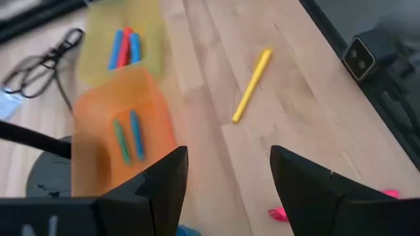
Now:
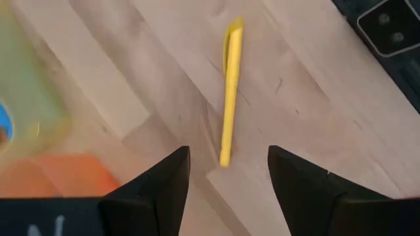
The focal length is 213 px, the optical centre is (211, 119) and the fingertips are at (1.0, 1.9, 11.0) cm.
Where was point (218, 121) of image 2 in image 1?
[240, 96]
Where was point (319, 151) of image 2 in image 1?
[303, 134]
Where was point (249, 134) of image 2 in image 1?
[257, 109]
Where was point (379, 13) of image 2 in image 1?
[351, 50]
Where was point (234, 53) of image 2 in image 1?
[262, 62]
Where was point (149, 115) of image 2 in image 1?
[203, 84]
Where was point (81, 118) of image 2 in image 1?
[167, 77]
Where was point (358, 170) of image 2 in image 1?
[329, 155]
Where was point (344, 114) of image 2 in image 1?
[327, 113]
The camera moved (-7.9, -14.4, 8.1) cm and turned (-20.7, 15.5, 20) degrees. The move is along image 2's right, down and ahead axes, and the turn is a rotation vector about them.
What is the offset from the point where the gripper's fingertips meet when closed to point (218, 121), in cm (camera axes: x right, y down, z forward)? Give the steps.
In image 1: (240, 96)
Lens distortion: small
Corrected for the turn = (240, 96) rotated by (20.7, -15.5, -20) degrees = (157, 13)
Disparity in y = 13 − 121 = -108 px
Pixels from centre = 13 − 119 = -106 px
Depth = (focal length × move down − pixels from centre × move ahead) / disparity = (213 × (-14.4) − (-106) × 8.1) / (-108) = (-3067.2 − (-858.6)) / (-108) = -2208.6 / (-108) = 20.4 cm
Right of the camera = (x − centre x) × depth / focal length = (218 − 211) × 20.4 / 213 = 0.7 cm
Down from the camera = (y − centre y) × depth / focal length = (121 − 119) × 20.4 / 213 = 0.2 cm
Offset = (right, down, depth) − fingertips = (0.7, 0.2, 20.4) − (1.0, 1.9, 11.0) = (-0.3, -1.7, 9.4) cm
Between the fingers? no
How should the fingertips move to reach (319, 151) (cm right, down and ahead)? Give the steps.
In image 1: (303, 134)
Lens distortion: small
Corrected for the turn = (303, 134) rotated by (20.7, -15.5, -20) degrees = (231, 35)
Disparity in y = 35 − 151 = -116 px
Pixels from centre = 35 − 119 = -84 px
Depth = (focal length × move down − pixels from centre × move ahead) / disparity = (213 × (-14.4) − (-84) × 8.1) / (-116) = (-3067.2 − (-680.4)) / (-116) = -2386.8 / (-116) = 20.6 cm
Right of the camera = (x − centre x) × depth / focal length = (319 − 211) × 20.6 / 213 = 10.4 cm
Down from the camera = (y − centre y) × depth / focal length = (151 − 119) × 20.6 / 213 = 3.1 cm
Offset = (right, down, depth) − fingertips = (10.4, 3.1, 20.6) − (1.0, 1.9, 11.0) = (9.4, 1.2, 9.6) cm
Between the fingers? no
